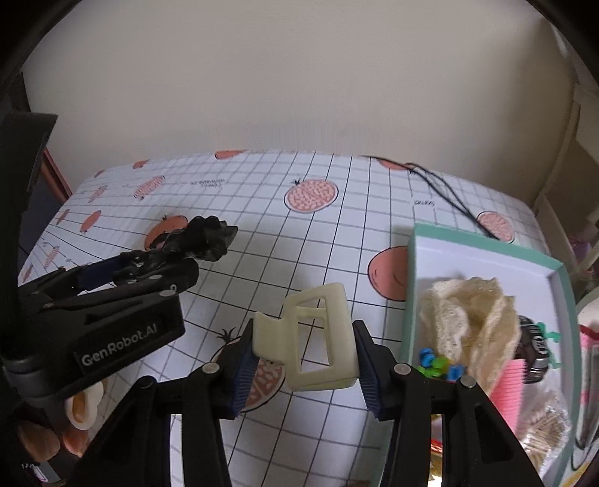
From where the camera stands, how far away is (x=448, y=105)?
0.25 m

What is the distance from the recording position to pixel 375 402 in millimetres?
68

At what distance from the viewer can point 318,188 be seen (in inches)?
11.23

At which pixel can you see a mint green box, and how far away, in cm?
(486, 247), 18.3 cm

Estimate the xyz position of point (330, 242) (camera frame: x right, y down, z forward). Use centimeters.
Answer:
(2.7, -2.2, 23.1)

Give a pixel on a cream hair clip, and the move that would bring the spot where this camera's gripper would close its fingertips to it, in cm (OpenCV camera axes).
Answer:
(315, 337), offset (0.8, 2.1, 4.7)

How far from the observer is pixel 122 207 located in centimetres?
32.8

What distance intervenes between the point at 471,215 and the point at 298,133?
0.33 m

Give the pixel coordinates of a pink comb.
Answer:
[509, 390]

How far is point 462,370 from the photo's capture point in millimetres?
104

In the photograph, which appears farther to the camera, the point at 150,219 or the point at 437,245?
the point at 150,219

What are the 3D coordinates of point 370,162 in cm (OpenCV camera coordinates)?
(10.1, -15.6, 31.6)

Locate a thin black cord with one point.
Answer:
(449, 195)

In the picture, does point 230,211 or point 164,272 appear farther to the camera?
point 230,211

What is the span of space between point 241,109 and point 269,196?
0.25 metres

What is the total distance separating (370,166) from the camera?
0.31 meters

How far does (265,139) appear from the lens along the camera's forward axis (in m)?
0.41

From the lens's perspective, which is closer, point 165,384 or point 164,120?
point 165,384

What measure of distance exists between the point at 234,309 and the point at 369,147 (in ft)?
1.18

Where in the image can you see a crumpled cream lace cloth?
[468,322]

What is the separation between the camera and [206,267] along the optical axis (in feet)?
0.74
